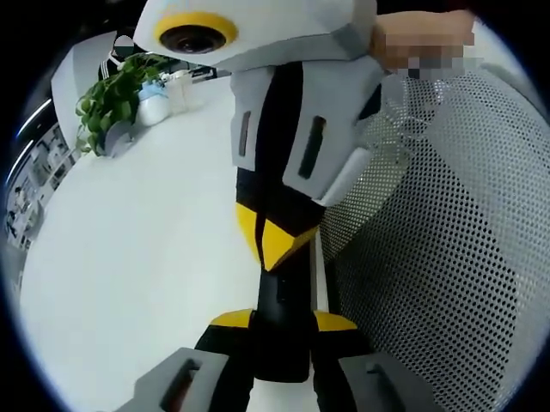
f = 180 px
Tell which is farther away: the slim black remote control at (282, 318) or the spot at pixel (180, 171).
The spot at pixel (180, 171)
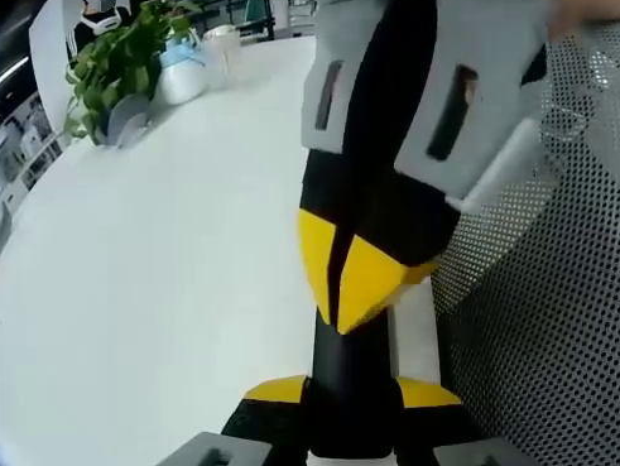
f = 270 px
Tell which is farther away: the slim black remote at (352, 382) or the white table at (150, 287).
The white table
